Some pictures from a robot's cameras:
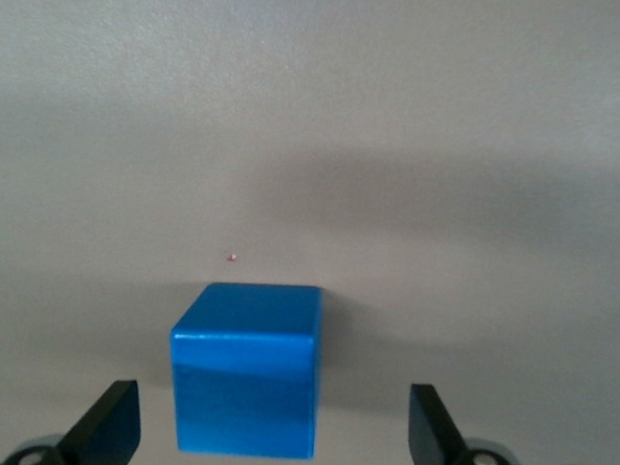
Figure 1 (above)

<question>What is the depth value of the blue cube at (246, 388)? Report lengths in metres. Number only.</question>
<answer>0.159</answer>
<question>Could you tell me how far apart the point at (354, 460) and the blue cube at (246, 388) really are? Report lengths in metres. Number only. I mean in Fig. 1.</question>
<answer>0.092</answer>
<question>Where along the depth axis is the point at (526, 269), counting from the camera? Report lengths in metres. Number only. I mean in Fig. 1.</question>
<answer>0.192</answer>
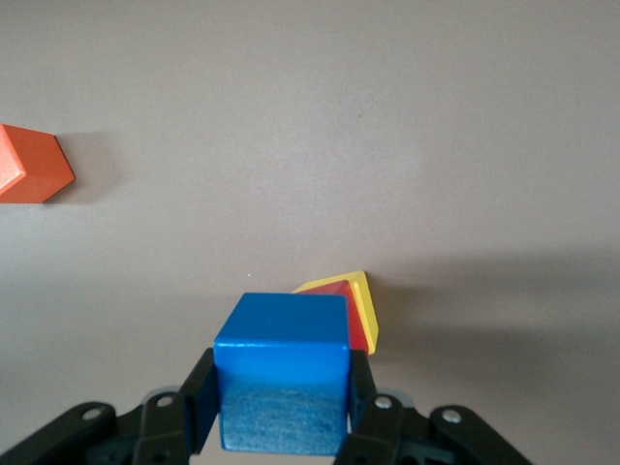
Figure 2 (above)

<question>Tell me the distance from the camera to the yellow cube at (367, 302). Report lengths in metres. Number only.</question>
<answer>0.266</answer>
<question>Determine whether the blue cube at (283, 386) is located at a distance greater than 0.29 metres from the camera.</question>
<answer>no</answer>
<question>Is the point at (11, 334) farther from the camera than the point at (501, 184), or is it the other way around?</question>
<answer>point at (11, 334)</answer>
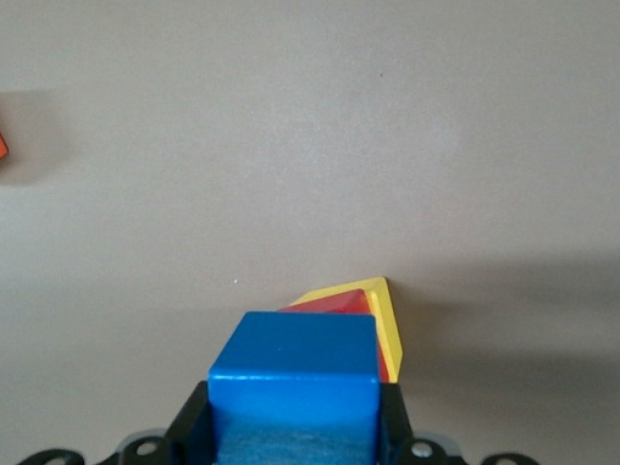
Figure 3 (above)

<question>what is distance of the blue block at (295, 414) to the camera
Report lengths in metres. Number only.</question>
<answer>0.139</answer>
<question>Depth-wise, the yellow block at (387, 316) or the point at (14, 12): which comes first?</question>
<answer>yellow block at (387, 316)</answer>
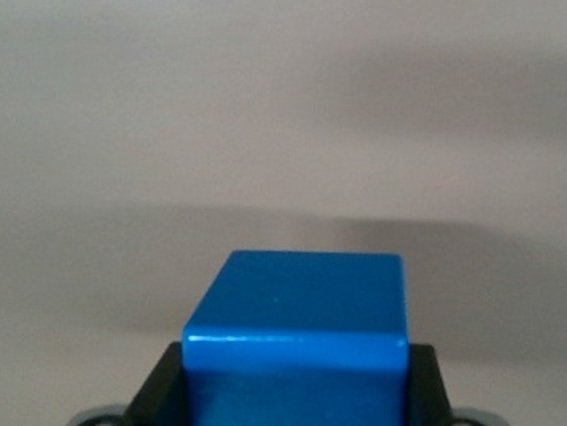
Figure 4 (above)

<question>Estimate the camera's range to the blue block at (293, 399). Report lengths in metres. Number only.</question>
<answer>0.141</answer>
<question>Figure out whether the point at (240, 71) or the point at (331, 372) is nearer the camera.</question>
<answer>point at (331, 372)</answer>
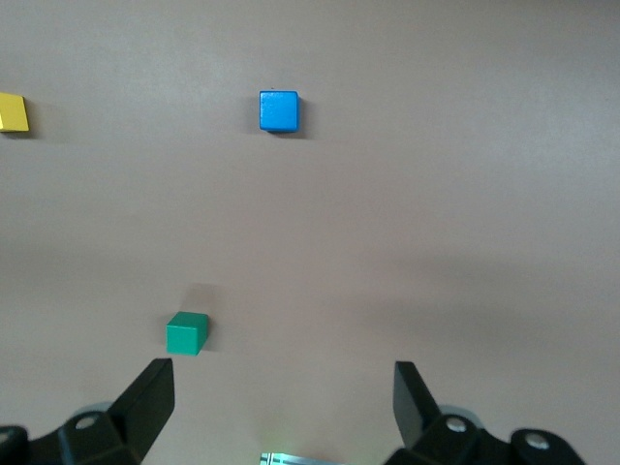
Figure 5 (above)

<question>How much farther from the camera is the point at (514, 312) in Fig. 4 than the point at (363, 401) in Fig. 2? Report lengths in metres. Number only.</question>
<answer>0.118</answer>
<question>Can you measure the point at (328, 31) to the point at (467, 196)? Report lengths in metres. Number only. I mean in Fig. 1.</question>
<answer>0.084</answer>
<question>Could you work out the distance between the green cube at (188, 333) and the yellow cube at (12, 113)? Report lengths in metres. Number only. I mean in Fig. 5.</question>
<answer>0.407</answer>
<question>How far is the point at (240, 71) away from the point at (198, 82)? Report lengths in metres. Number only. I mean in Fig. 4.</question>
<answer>0.016</answer>
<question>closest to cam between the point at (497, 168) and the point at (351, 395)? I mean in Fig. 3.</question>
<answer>point at (351, 395)</answer>
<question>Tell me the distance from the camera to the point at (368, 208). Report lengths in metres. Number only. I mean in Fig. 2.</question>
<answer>0.286</answer>
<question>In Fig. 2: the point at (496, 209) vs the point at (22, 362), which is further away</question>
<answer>point at (22, 362)</answer>
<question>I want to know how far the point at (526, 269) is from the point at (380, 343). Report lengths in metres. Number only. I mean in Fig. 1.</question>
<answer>0.068</answer>
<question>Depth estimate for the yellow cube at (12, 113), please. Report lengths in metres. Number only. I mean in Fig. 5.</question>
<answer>0.530</answer>
